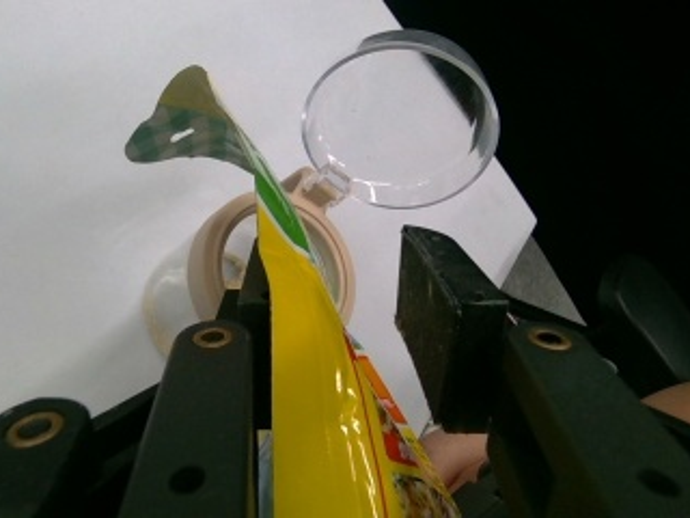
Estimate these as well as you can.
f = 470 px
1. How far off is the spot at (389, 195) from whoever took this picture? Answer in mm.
About 224 mm.
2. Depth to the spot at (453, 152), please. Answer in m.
About 0.205 m.
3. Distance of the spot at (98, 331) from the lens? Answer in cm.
About 23.7 cm.
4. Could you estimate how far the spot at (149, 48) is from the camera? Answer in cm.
About 29.8 cm.
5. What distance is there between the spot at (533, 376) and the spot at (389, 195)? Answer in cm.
About 16.2 cm.
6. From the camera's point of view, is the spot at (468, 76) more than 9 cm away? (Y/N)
Y.
